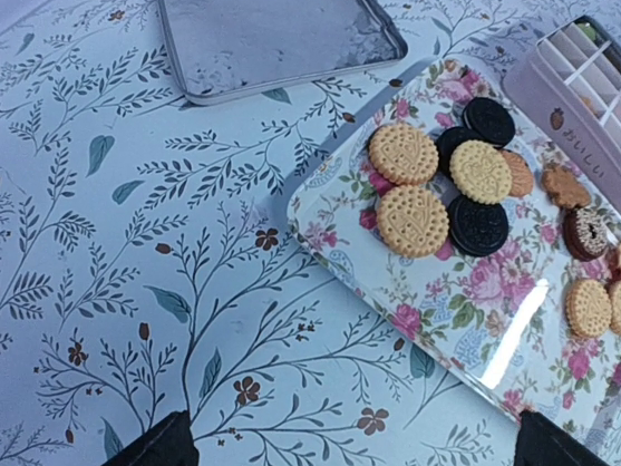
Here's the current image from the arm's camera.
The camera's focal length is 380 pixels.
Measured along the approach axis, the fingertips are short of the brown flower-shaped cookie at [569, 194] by 0.21 m.
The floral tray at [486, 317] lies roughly 0.17 m from the fingertips.
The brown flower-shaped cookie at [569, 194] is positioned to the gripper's right.
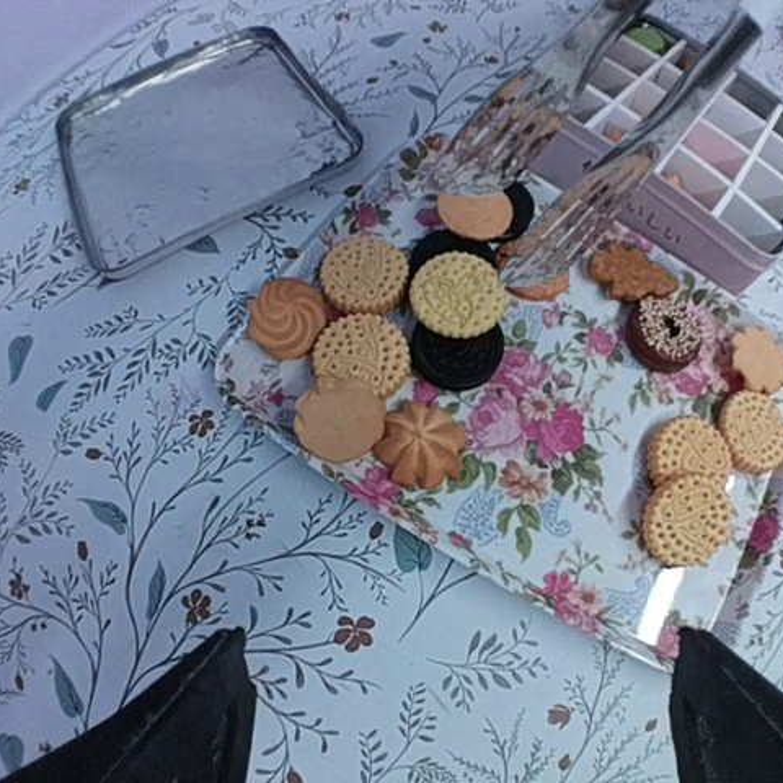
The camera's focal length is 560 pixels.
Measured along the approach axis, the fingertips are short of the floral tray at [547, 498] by 0.15 m.
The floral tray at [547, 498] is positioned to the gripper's right.
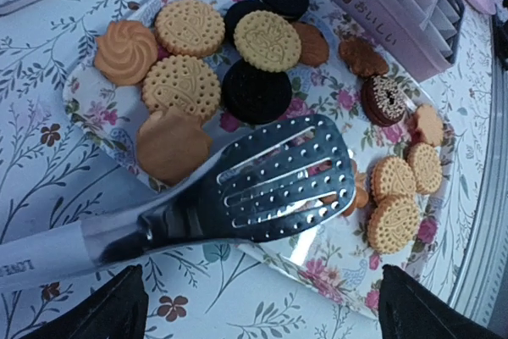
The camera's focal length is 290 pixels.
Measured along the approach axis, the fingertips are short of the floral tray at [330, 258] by 0.07 m.
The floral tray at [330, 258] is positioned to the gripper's right.
